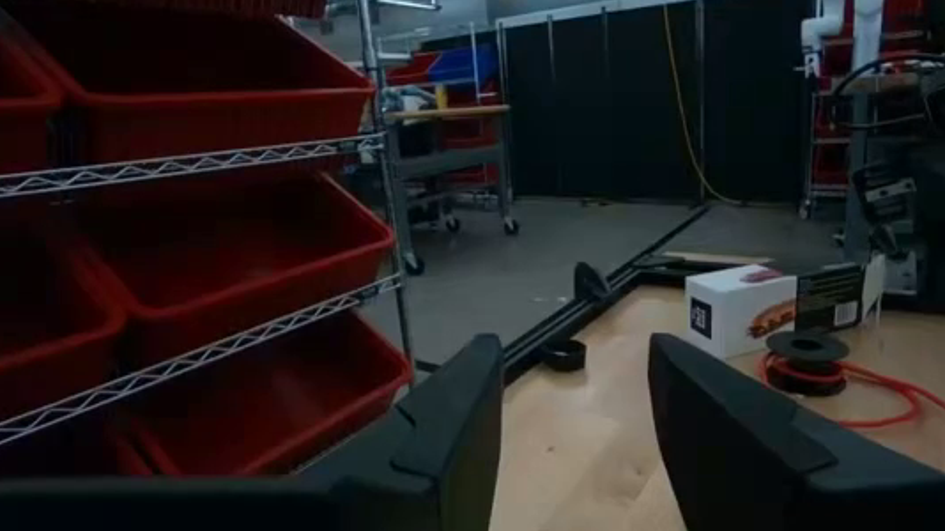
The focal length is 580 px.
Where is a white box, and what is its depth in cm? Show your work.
Location: (742, 301)
Endpoints: (689, 311), (795, 311)
Span in the image = 795 - 689 = 106 px
True span ≈ 10.6 cm
Depth = focal length · true span / span in the image = 580 · 10.6 / 106 = 58.0 cm
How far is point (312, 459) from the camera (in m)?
1.164
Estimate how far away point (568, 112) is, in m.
4.819
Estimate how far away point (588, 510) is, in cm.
36.9
